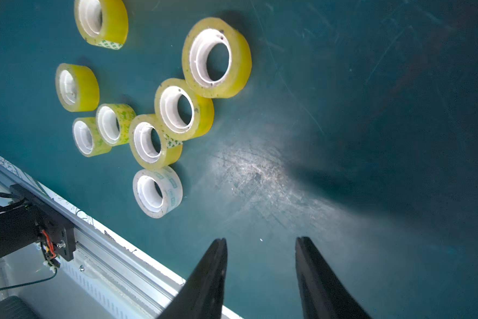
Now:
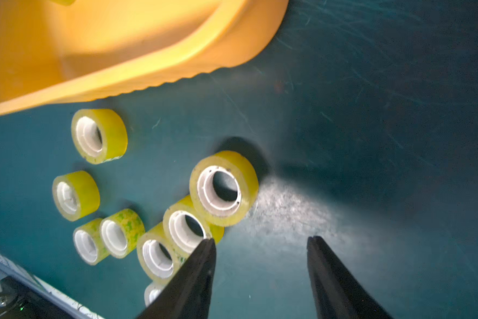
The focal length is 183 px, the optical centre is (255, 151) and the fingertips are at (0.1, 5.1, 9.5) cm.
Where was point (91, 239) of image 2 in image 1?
[88, 131]
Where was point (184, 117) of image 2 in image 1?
out of view
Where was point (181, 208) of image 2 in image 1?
[172, 83]
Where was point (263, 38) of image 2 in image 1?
out of view
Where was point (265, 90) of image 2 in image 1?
out of view
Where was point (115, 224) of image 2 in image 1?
[111, 113]
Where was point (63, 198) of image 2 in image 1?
[65, 90]
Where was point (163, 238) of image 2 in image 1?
[153, 119]
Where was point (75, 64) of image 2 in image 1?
out of view
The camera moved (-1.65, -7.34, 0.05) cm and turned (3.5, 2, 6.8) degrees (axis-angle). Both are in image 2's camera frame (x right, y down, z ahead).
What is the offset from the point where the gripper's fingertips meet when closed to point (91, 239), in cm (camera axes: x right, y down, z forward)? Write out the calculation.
Same point in image 1: (88, 131)
Lens distortion: small, but non-square pixels can throw off triangulation
Depth by eye ~ 20.5 cm
Right of the camera ~ -18.5 cm
Down from the camera ~ 9.2 cm
Offset = (right, down, depth) - fingertips = (-18.5, 9.2, 20.5) - (0.1, 5.1, 9.5) = (-18.6, 4.1, 11.0) cm
Between the fingers? no
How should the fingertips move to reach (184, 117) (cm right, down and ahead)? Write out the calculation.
Same point in image 1: out of view, so can't triangulate
Depth by eye ~ 14.7 cm
Right of the camera ~ -5.8 cm
Down from the camera ~ -2.6 cm
Offset = (right, down, depth) - fingertips = (-5.8, -2.6, 14.7) - (0.1, 5.1, 9.5) = (-5.9, -7.7, 5.2) cm
Between the fingers? no
